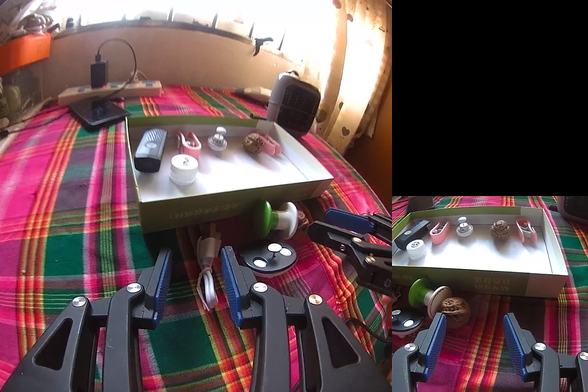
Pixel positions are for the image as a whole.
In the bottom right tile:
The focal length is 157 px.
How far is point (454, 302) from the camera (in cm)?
13.4
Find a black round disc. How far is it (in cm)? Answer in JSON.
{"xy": [401, 323], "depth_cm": 12.9}
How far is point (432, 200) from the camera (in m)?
0.37
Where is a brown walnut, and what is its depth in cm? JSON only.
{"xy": [455, 308], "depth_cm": 13.2}
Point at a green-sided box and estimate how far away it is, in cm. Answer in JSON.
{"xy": [546, 282], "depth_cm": 13.3}
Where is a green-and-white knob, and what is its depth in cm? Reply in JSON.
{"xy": [428, 296], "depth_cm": 14.1}
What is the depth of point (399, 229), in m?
0.24
